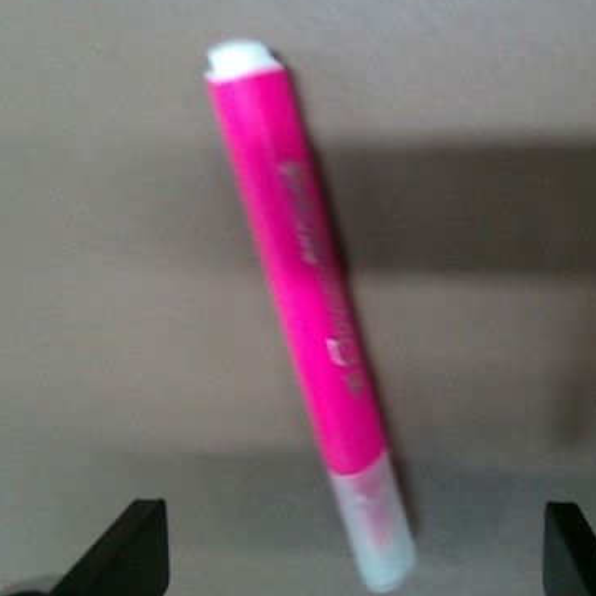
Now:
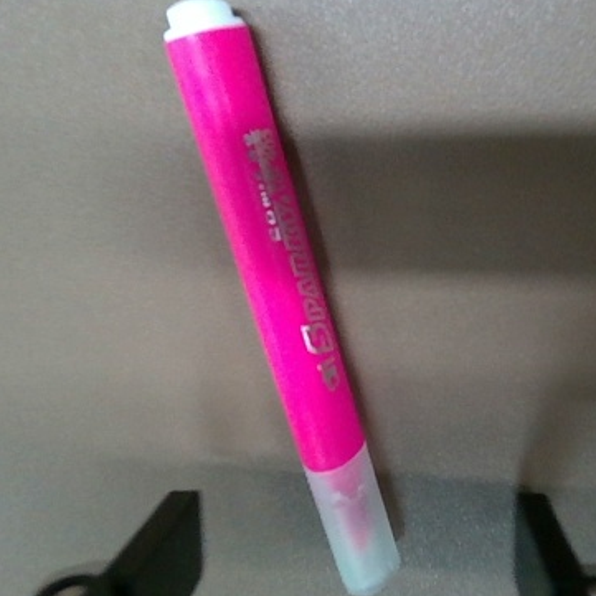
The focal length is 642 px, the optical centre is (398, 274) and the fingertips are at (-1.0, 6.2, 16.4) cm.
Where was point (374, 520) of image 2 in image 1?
[393, 520]
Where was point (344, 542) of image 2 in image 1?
[364, 540]
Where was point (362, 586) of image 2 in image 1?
[381, 583]
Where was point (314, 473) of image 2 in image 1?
[338, 476]
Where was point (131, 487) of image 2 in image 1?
[139, 480]
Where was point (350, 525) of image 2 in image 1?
[371, 525]
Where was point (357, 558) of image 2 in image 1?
[377, 556]
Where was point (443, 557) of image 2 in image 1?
[457, 555]
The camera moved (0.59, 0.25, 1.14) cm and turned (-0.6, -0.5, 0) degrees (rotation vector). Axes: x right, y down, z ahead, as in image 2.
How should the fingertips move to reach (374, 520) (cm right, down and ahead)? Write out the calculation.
Same point in image 1: (393, 520)
Lens distortion: small
With the camera's turn undone = (393, 520) rotated by (0.6, 0.5, 0) degrees = (399, 512)
Disparity in x = 399 − 374 = 25 px
Pixels from centre = 399 − 398 = 1 px
Depth = (focal length × move right − pixels from centre × move ahead) / disparity = (642 × 0.59 − 1 × 1.14) / 25 = (378.78 − 1.14) / 25 = 377.64 / 25 = 15.1 cm
Right of the camera = (x − centre x) × depth / focal length = (374 − 398) × 15.1 / 642 = -0.6 cm
Down from the camera = (y − centre y) × depth / focal length = (520 − 274) × 15.1 / 642 = 5.8 cm
Offset = (right, down, depth) − fingertips = (-0.6, 5.8, 15.1) − (-1.0, 6.2, 16.4) = (0.4, -0.4, -1.3) cm
Would closing now pinch that exact spot? yes
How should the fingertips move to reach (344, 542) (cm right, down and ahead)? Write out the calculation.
Same point in image 1: (364, 540)
Lens distortion: small
With the camera's turn undone = (364, 540) rotated by (0.6, 0.5, 0) degrees = (370, 532)
Disparity in x = 370 − 344 = 26 px
Pixels from centre = 370 − 398 = -28 px
Depth = (focal length × move right − pixels from centre × move ahead) / disparity = (642 × 0.59 − (-28) × 1.14) / 26 = (378.78 − (-31.92)) / 26 = 410.7 / 26 = 15.8 cm
Right of the camera = (x − centre x) × depth / focal length = (344 − 398) × 15.8 / 642 = -1.3 cm
Down from the camera = (y − centre y) × depth / focal length = (542 − 274) × 15.8 / 642 = 6.6 cm
Offset = (right, down, depth) − fingertips = (-1.3, 6.6, 15.8) − (-1.0, 6.2, 16.4) = (-0.3, 0.4, -0.6) cm
Would closing now pinch that exact spot? yes
